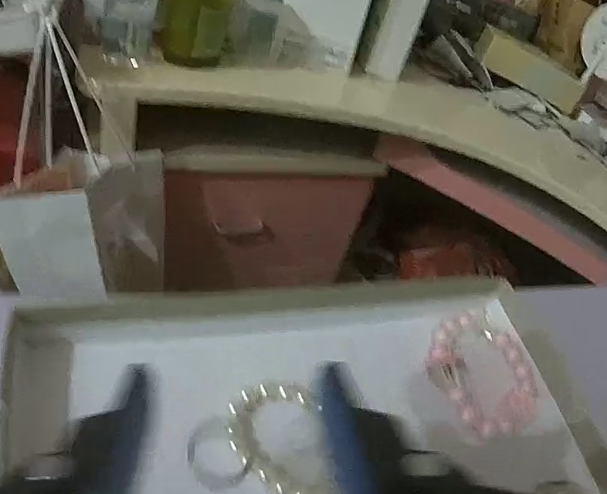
Q: camera to the paper bag at <77, 236> distance pls
Answer in m.
A: 0.432 meters.
Q: Let me know the depth of the tray at <38, 343>. Answer in m.
A: 0.198 meters.
Q: Which is more close to camera, the spot at <189, 188> or the spot at <85, 327>?
A: The spot at <85, 327>.
Q: From where this photo was taken, how far away is the spot at <591, 255>? Answer in m.
A: 0.588 meters.
Q: I'm trying to figure out if the spot at <136, 300> or the spot at <131, 93> is closer to the camera. Which?
A: The spot at <136, 300>.
Q: Camera distance of the spot at <365, 254>? Answer in m.
A: 0.976 meters.
